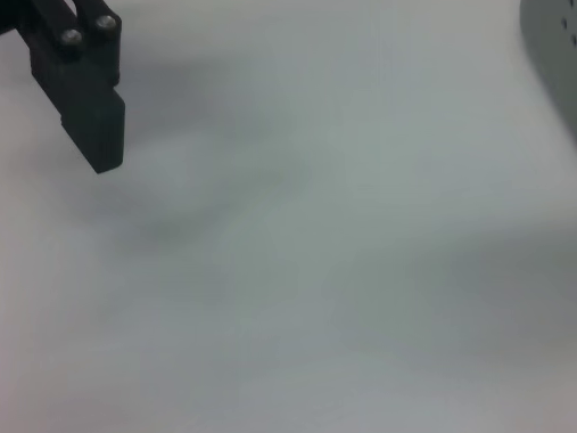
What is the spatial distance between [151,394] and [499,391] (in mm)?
117

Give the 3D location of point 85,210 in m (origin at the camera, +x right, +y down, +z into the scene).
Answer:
(-0.085, -0.003, 0.291)

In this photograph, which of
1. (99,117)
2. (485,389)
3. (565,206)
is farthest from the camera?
(565,206)

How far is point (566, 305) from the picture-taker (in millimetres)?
245

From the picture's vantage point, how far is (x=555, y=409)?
0.731 feet

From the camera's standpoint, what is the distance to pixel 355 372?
236 millimetres

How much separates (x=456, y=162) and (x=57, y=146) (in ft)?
0.58

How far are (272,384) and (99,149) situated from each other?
3.96 inches

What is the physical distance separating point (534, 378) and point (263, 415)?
0.09 meters

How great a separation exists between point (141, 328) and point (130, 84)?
13.5 centimetres

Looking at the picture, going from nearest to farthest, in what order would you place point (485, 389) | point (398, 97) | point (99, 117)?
1. point (99, 117)
2. point (485, 389)
3. point (398, 97)

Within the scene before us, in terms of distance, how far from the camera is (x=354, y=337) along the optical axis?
24.4 cm

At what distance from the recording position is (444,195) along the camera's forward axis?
0.916ft

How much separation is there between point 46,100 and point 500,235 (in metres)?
0.22

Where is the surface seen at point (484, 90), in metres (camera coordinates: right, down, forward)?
(0.088, -0.057, 0.312)

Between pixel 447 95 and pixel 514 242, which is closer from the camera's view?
pixel 514 242

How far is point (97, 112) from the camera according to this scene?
0.584 feet

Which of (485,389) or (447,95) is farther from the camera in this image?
(447,95)

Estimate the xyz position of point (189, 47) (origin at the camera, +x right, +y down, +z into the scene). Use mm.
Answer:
(-50, -85, 349)

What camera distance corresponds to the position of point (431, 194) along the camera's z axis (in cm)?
28.0

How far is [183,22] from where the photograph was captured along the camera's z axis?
36.2cm

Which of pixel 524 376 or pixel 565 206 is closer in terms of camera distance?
pixel 524 376

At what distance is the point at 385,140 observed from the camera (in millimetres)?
300
